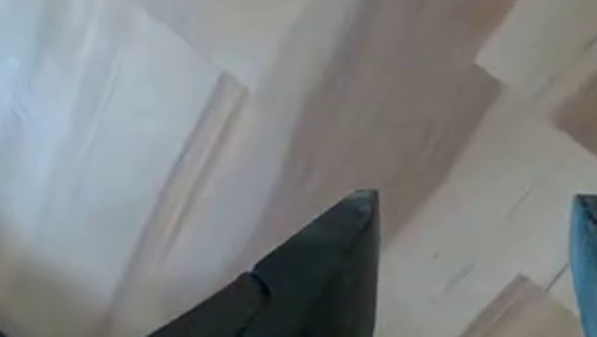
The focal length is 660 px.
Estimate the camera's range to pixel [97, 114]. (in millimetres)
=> Roughly 223 mm
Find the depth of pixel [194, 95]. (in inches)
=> Roughly 7.9 in
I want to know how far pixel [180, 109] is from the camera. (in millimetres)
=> Roughly 206 mm
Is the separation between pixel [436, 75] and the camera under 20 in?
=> Yes
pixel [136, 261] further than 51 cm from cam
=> No
